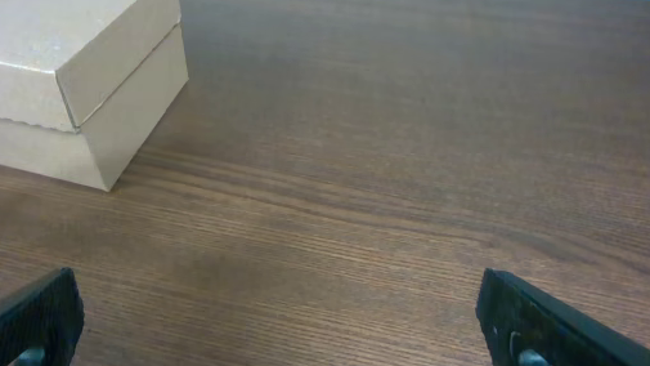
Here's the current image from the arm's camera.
How far must the fingertips go to be at the box located at <31, 67>, in centimeters? Answer in JSON.

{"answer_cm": 19.2}

